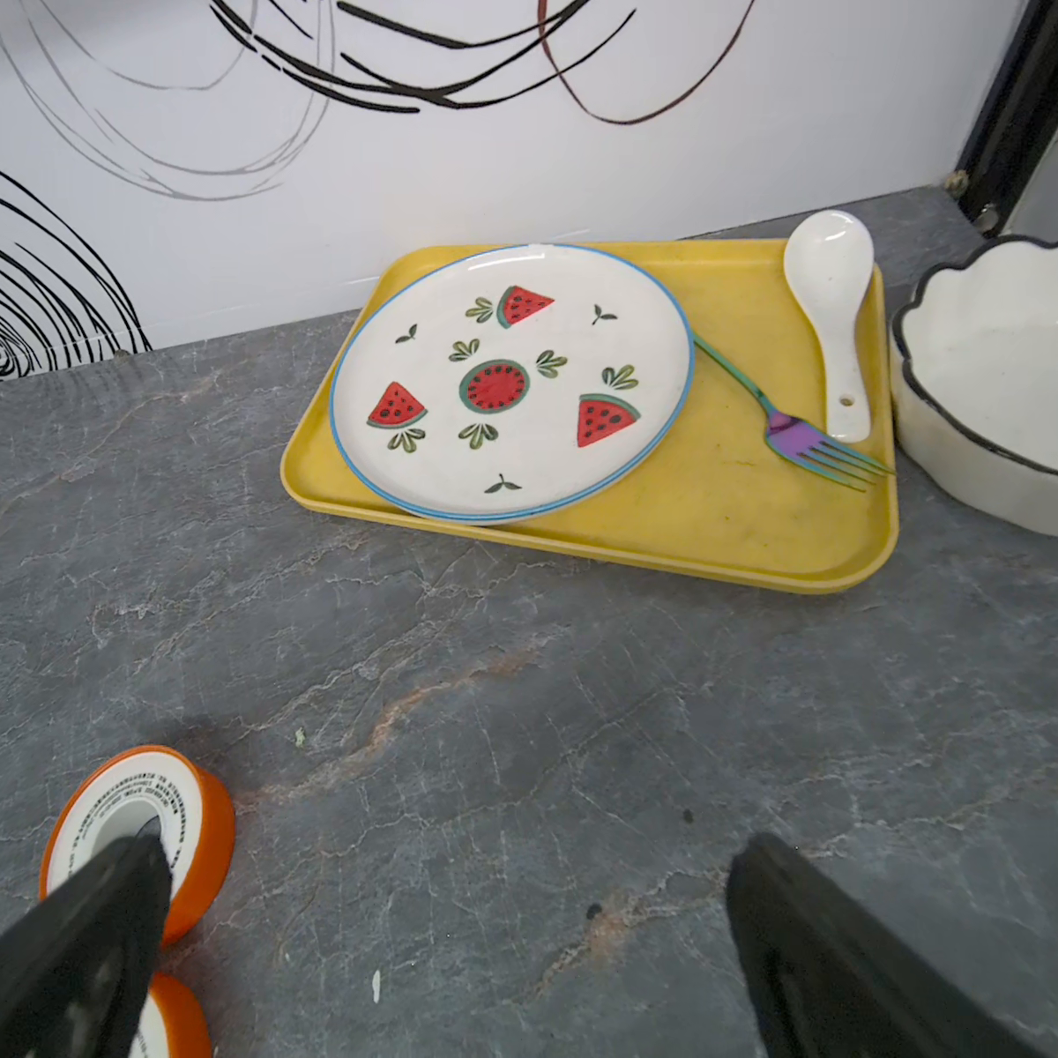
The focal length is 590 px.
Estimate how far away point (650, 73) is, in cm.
35.6
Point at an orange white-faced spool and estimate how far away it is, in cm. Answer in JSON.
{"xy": [149, 791], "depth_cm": 24.9}
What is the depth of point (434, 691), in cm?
26.8
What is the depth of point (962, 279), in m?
0.269
